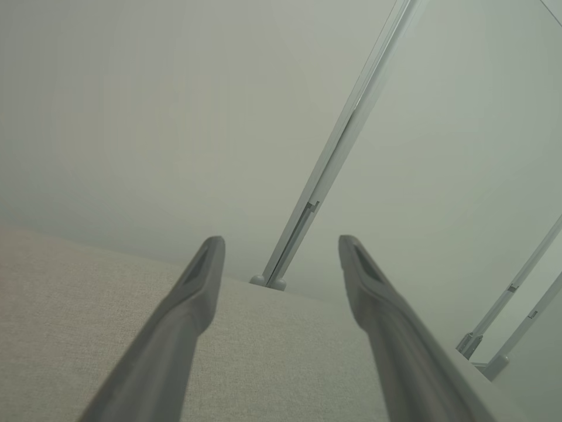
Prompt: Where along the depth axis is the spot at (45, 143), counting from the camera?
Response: roughly 568 mm

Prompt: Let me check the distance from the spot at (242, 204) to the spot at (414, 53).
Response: roughly 577 mm

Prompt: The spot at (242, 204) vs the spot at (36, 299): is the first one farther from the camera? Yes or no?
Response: yes

